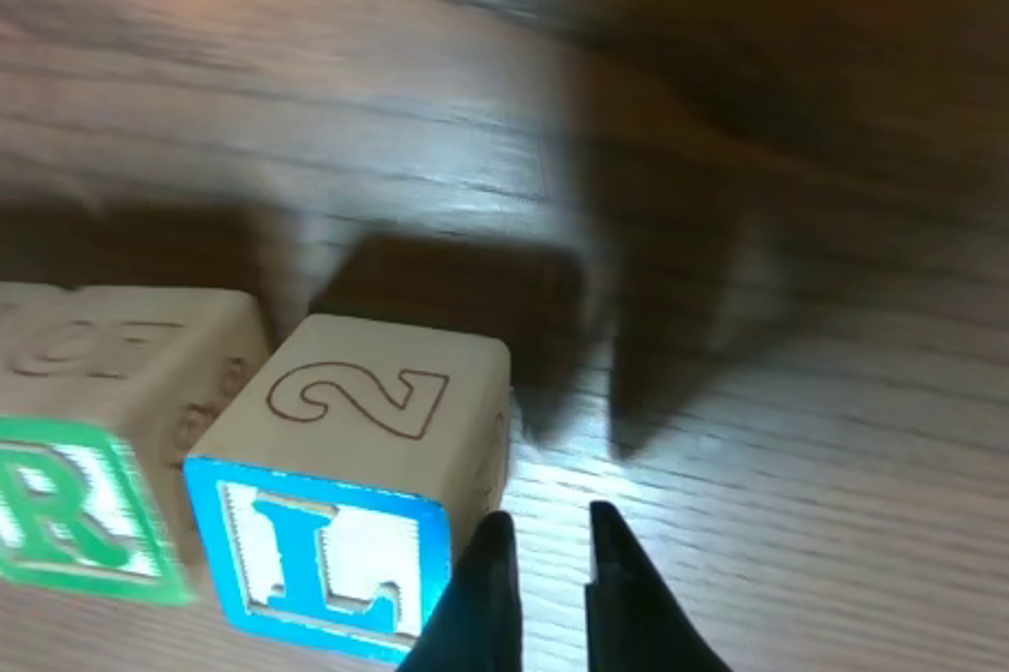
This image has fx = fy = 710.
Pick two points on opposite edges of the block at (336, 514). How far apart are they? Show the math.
Actual size ≈ 4.3 cm
Endpoints: (311, 645), (374, 324)
Size in pixels = sqrt((374 - 311)^2 + (645 - 324)^2) = 327 px
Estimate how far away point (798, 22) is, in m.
0.07
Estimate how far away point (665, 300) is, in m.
0.09
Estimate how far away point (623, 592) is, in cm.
6.9
